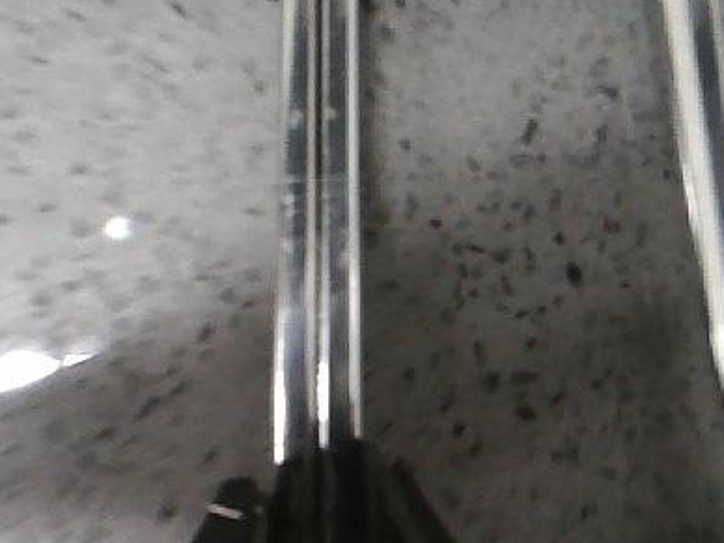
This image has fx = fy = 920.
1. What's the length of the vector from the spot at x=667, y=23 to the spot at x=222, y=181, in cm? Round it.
6 cm.
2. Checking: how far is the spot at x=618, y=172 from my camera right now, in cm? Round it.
13 cm.
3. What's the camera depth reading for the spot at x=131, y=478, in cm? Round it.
13 cm.
